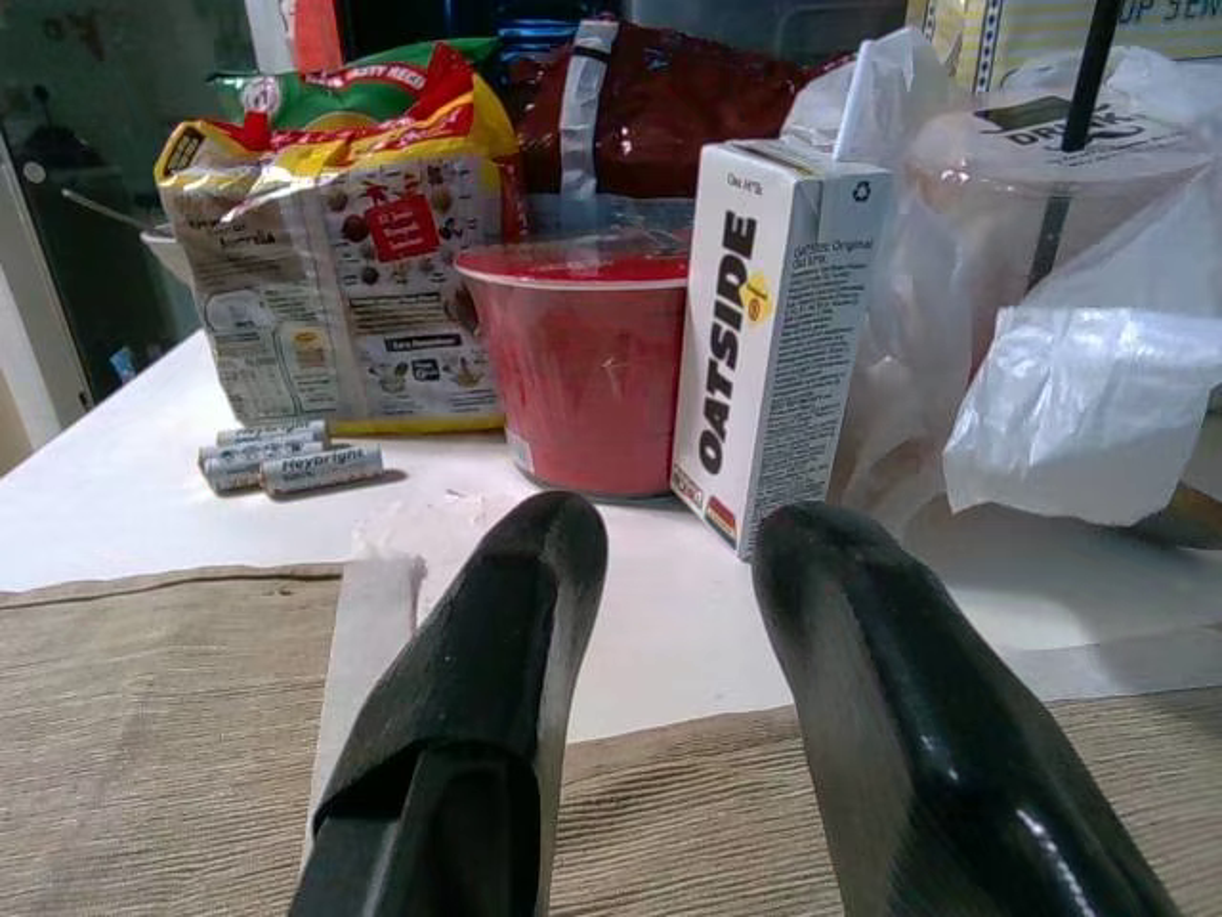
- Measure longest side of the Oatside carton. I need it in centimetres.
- 12.5 centimetres
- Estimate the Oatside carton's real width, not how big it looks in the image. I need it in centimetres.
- 5.6 centimetres
